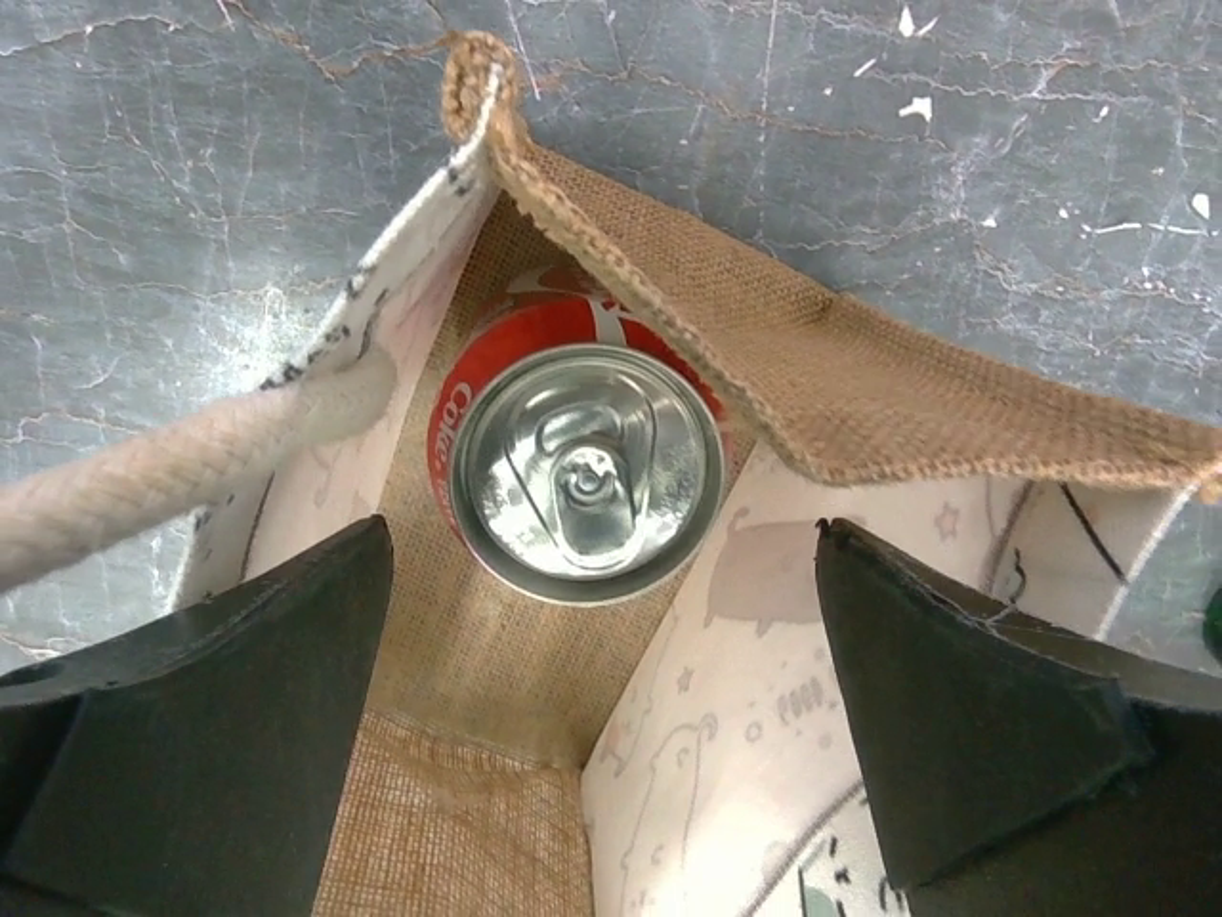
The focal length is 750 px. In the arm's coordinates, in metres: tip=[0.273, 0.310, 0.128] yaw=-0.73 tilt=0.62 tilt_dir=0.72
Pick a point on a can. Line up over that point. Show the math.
Can: at (575, 438)
Spot straight below the gripper: (601, 545)
Gap right in the image ≈ -0.004 m
Gap up in the image ≈ 0.023 m
Image right, in the arm's axes = (cos(yaw), sin(yaw)) = (cos(-0.73), sin(-0.73)) = (0.745, -0.667)
Image up, in the arm's axes = (-sin(yaw), cos(yaw)) = (0.667, 0.745)
Move = gap right · image right + gap up · image up = -0.004 · (0.745, -0.667) + 0.023 · (0.667, 0.745) = (0.012, 0.020) m
New position = tip + move = (0.273, 0.310) + (0.012, 0.020) = (0.285, 0.330) m
Distance to move = √(0.012² + 0.020²) = 0.023 m
Lined up before moving (within 0.02 m)? 0.023 ≥ 0.02, so no
